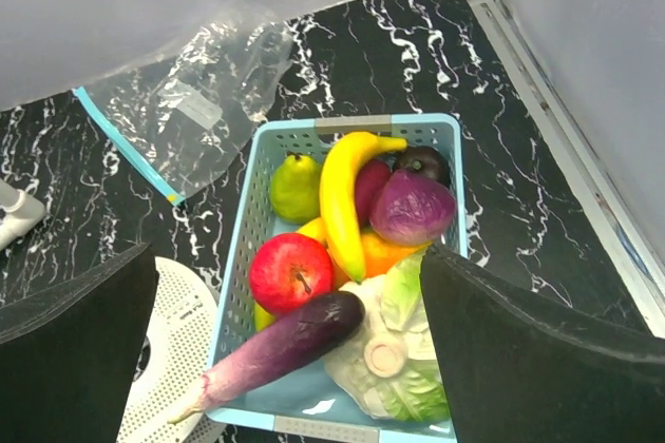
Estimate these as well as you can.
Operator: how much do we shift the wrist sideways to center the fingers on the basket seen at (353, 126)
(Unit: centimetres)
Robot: right: 6.7 centimetres
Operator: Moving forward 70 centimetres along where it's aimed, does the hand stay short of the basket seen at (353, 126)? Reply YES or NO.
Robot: NO
